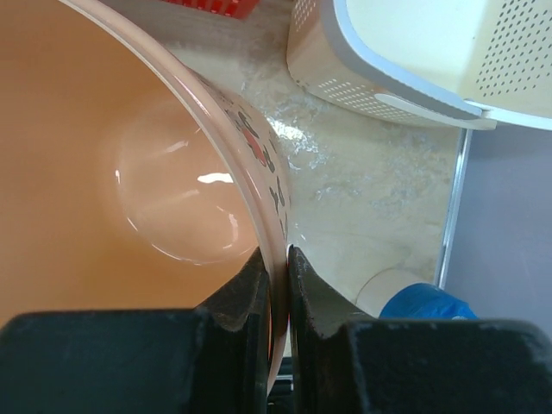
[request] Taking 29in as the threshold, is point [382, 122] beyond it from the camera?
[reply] no
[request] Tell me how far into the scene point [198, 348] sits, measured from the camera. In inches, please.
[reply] approx. 1.3in
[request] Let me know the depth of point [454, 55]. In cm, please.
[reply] approx. 44.4cm
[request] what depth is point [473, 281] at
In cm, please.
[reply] approx. 48.7cm
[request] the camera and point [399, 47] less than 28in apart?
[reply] yes
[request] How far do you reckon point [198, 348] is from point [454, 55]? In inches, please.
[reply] approx. 20.6in
